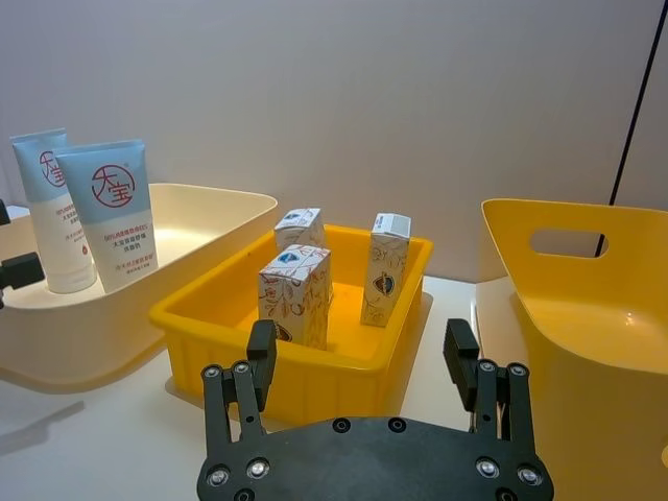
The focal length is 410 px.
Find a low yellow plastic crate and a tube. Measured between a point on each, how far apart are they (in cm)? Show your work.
Low yellow plastic crate: pixel (358, 378), depth ≈ 24.7 cm
Tube: pixel (58, 234), depth ≈ 43.6 cm
Difference in the image plane ≈ 32.5 cm
Depth difference = 43.6 - 24.7 = 18.9 cm
Total distance = √(difference in the image plane² + depth difference²) = √(32.5² + 18.9²) = 37.6 cm
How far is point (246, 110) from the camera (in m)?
0.544
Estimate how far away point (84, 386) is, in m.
0.324
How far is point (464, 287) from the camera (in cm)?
50.5
